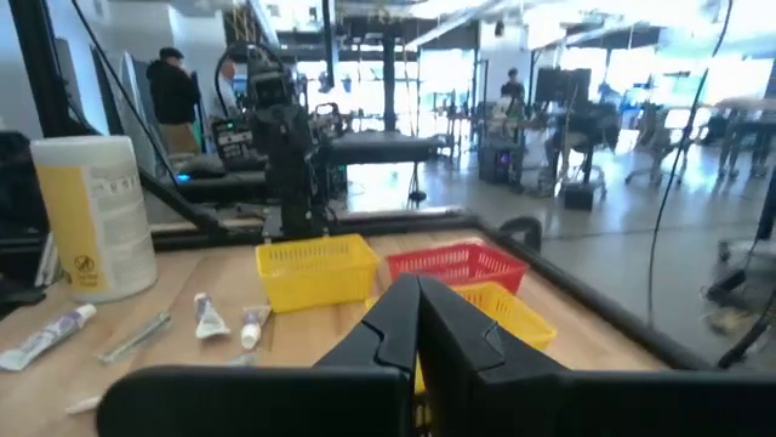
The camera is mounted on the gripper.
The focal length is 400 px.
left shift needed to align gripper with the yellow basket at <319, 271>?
Yes

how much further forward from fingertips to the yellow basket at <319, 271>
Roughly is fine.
0.34 m

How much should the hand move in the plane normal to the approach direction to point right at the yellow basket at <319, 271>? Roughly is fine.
0.09 m to the left / 0.18 m down

